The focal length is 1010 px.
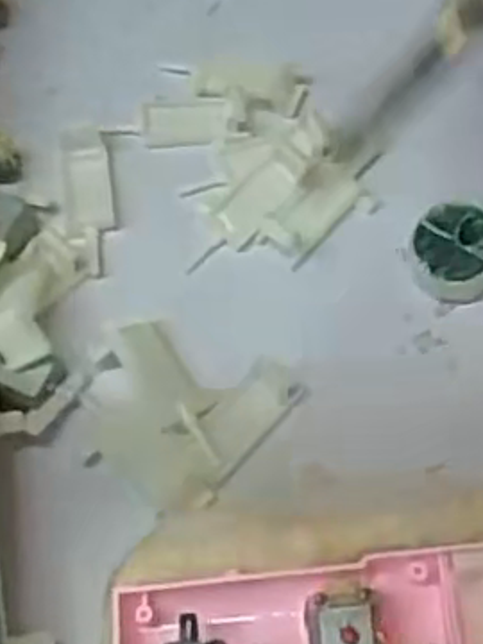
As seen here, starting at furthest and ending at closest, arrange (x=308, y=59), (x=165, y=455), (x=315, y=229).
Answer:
(x=308, y=59), (x=315, y=229), (x=165, y=455)

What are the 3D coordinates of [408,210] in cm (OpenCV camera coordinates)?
(6.1, -4.1, 36.8)

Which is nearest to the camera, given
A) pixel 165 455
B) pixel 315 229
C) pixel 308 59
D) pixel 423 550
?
pixel 423 550

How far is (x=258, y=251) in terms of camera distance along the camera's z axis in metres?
0.37

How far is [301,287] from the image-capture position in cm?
35.9

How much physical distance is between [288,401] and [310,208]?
77 millimetres

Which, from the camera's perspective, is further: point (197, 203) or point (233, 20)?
point (233, 20)

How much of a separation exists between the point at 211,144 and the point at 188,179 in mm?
17

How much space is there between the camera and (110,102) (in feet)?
1.31

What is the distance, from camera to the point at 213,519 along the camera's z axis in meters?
0.29

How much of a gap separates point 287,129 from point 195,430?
0.416 feet

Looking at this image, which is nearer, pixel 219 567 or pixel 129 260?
pixel 219 567

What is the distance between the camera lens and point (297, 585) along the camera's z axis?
0.28 metres

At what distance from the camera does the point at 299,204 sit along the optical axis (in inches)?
14.65

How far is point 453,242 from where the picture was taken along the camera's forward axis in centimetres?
34.6

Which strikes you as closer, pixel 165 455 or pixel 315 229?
pixel 165 455

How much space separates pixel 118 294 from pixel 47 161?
64mm

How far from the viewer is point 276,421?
33.6 cm

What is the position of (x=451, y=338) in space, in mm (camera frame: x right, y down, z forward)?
(73, 6, 350)

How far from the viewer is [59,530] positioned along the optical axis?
1.122 feet

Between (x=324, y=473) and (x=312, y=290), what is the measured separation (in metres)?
0.07

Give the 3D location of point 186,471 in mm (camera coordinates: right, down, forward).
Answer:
(-17, 47, 331)

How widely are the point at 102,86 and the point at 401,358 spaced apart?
0.536 ft
